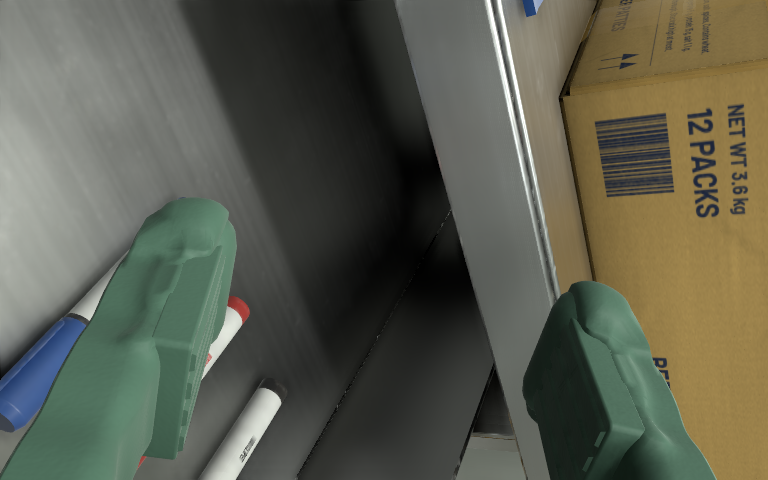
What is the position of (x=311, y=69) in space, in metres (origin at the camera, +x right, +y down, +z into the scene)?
(-0.050, -0.119, 0.483)

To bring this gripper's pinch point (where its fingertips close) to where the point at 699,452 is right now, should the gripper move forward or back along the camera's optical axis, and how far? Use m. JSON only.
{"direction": "back", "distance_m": 0.033}

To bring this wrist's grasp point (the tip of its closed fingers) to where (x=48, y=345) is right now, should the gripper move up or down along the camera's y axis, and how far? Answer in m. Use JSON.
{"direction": "down", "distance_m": 0.028}

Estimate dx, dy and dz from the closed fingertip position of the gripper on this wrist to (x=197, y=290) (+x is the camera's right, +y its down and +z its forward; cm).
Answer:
(-2.9, -0.6, -2.9)

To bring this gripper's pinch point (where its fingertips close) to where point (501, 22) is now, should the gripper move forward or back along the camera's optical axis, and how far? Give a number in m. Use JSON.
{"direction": "forward", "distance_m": 0.141}

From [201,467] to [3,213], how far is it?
0.556 ft

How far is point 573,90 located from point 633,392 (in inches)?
10.24

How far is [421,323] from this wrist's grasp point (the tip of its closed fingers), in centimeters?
42.0

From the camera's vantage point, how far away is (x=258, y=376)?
16.35 inches

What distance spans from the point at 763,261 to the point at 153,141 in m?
0.319

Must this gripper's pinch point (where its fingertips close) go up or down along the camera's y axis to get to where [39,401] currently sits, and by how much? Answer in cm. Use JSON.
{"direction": "down", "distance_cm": 4.8}

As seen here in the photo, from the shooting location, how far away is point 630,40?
1.231ft

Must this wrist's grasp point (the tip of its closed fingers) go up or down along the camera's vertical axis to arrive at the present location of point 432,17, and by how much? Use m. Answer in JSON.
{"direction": "up", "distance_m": 0.105}

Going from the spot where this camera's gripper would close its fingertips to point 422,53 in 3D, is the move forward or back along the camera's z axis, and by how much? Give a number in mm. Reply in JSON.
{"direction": "forward", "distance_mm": 160}

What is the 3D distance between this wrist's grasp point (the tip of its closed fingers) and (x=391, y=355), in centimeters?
39.8

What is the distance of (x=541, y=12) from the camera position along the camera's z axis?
0.330 meters

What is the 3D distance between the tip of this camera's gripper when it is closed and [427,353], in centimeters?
38.8

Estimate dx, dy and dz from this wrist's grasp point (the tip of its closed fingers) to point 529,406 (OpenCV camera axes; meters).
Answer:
(0.028, 0.019, 0.003)

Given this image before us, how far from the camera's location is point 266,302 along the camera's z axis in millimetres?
425

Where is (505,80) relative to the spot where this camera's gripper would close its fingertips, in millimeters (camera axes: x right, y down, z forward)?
(50, -80, 154)
